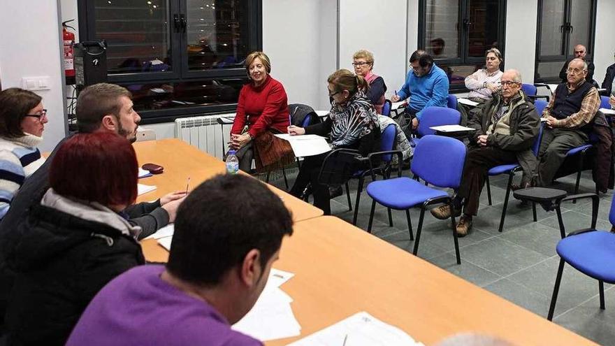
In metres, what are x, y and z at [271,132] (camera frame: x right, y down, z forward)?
(-0.33, -0.37, 5.17)

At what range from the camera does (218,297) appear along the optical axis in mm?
1036

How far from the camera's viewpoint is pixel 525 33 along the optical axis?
8.60 metres

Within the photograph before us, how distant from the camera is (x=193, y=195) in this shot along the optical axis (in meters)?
1.07

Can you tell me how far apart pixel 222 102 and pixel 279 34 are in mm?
973

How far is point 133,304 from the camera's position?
39.5 inches

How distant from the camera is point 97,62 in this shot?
4684 mm

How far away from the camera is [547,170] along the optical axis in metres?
5.11

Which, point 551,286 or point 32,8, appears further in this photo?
point 32,8

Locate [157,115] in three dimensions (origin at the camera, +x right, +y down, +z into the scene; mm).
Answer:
(-1495, -572, 5629)

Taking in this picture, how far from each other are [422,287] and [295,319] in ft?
1.58

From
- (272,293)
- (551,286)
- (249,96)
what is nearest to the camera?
(272,293)

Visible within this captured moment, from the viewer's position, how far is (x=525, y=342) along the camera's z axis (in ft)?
5.30

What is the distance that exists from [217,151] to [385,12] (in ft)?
8.51

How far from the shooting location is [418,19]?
7.27 metres

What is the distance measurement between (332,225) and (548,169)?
329cm

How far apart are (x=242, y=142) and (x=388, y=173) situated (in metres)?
1.33

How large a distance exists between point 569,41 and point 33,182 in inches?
379

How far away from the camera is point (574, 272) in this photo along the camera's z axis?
3707 mm

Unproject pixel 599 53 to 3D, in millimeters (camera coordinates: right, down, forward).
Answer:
(5235, -2144, 10125)

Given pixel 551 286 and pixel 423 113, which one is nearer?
pixel 551 286

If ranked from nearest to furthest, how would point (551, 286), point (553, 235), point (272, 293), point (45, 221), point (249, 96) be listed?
point (45, 221)
point (272, 293)
point (551, 286)
point (553, 235)
point (249, 96)

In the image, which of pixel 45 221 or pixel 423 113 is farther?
pixel 423 113
